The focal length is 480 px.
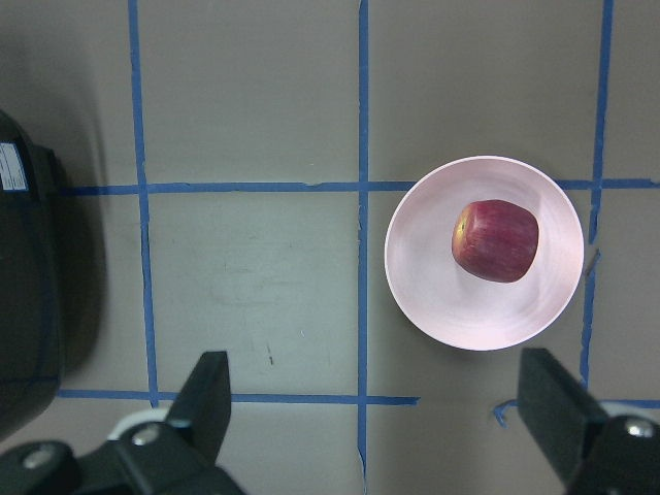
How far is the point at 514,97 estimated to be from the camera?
0.487 m

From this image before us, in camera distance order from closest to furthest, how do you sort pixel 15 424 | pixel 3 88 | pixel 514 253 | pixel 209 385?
pixel 209 385, pixel 514 253, pixel 15 424, pixel 3 88

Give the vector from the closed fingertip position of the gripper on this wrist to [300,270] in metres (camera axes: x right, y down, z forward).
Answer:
(-0.052, -0.012, 0.362)

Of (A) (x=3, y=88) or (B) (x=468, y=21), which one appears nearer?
(B) (x=468, y=21)

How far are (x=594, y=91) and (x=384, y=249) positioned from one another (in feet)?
0.863

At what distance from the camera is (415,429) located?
1.764 feet

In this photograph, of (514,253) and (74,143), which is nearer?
(514,253)

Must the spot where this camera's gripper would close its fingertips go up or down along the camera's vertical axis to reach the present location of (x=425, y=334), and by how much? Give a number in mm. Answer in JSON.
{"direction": "down", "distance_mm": 58}

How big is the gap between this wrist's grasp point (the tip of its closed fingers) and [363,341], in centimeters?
37.5

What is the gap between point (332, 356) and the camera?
532 millimetres

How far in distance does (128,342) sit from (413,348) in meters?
0.318

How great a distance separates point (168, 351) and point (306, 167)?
0.257m

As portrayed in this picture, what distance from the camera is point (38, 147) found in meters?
0.490

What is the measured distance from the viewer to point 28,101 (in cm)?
51.3

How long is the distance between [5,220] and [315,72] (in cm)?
31.7

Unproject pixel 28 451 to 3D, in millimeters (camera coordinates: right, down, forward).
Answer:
(-60, 40, 93)

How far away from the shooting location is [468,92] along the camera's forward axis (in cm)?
48.8

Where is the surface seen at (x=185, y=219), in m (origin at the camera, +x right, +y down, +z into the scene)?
(-0.165, -0.029, 0.521)

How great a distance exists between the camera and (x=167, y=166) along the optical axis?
514mm

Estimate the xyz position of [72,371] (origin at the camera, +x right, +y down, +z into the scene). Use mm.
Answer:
(-304, 144, 550)

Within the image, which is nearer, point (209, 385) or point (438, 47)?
point (209, 385)

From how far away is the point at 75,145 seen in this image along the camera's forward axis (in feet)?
1.694

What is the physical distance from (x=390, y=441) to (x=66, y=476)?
493mm

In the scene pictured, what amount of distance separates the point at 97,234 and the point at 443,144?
385mm

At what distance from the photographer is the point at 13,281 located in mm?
428

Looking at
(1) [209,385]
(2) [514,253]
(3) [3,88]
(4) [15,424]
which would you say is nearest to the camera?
(1) [209,385]

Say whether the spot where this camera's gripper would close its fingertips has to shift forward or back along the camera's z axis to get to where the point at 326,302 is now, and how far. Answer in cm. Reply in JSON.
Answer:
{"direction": "forward", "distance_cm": 36.5}
